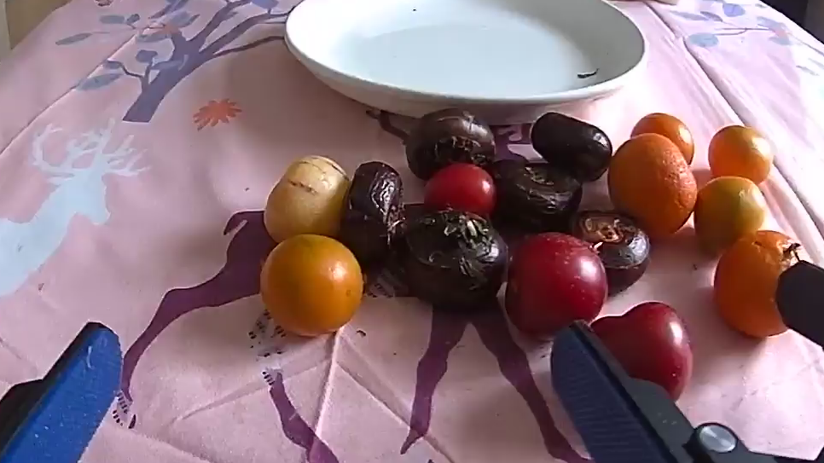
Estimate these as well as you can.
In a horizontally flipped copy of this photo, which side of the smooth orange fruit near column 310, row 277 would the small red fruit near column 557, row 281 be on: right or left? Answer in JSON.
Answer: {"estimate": "left"}
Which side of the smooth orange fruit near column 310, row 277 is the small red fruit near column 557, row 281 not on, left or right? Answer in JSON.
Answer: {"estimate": "left"}
